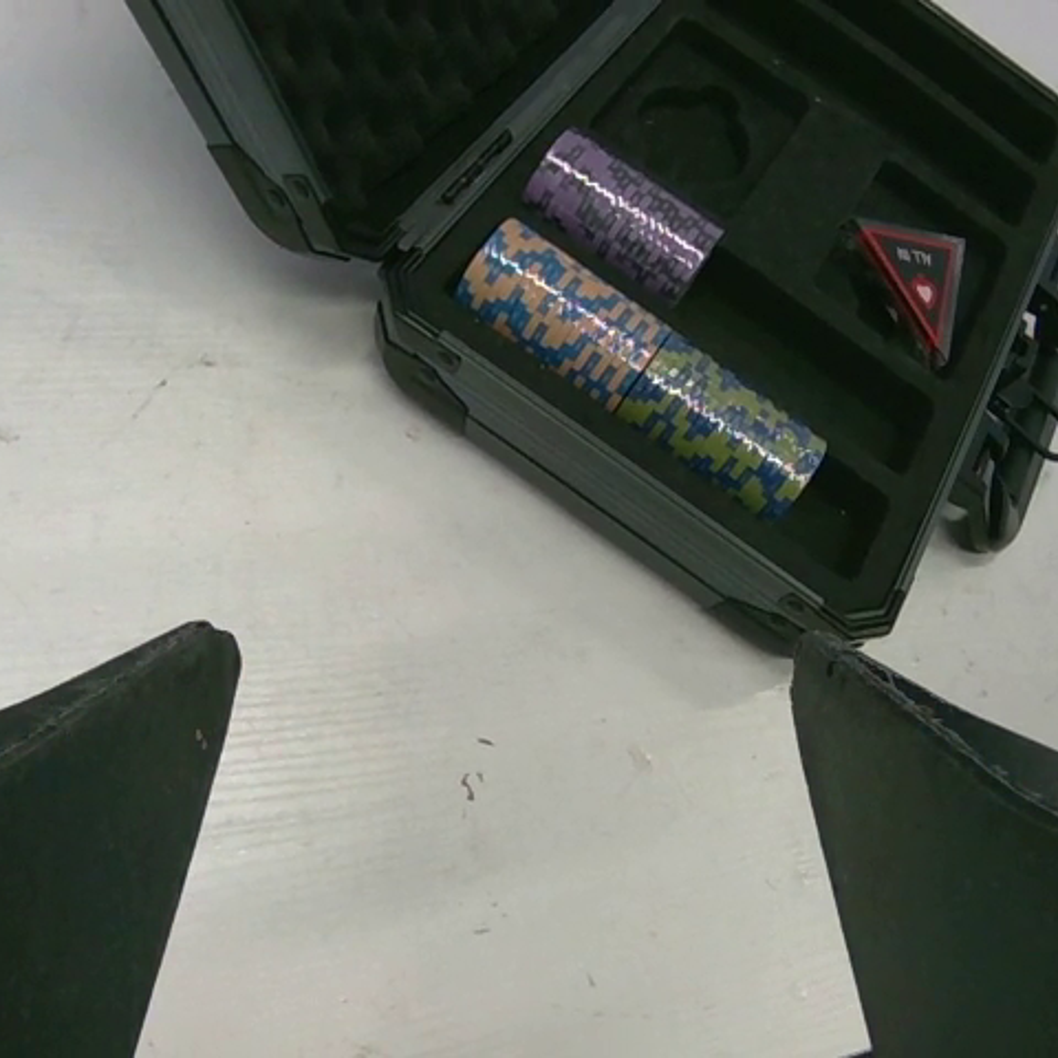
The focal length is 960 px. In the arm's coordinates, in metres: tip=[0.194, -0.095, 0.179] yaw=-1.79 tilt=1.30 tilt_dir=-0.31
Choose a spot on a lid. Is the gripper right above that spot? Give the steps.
Lid: pixel (362, 100)
Spot straight below the gripper: (360, 797)
Offset right in the image ≈ -0.028 m
Offset up in the image ≈ 0.205 m
Image right, in the arm's axes = (cos(yaw), sin(yaw)) = (cos(-1.79), sin(-1.79)) = (-0.217, -0.976)
Image up, in the arm's axes = (-sin(yaw), cos(yaw)) = (0.976, -0.217)
Move = offset right * image right + offset up * image up = -0.028 * (-0.217, -0.976) + 0.205 * (0.976, -0.217) = (0.206, -0.017) m
Target = tip + move = (0.194, -0.095) + (0.206, -0.017) = (0.400, -0.112) m
Distance to move = sqrt(0.206^2 + (-0.017)^2) = 0.207 m
Lined up (within 0.02 m)? 0.207 >= 0.02, so no
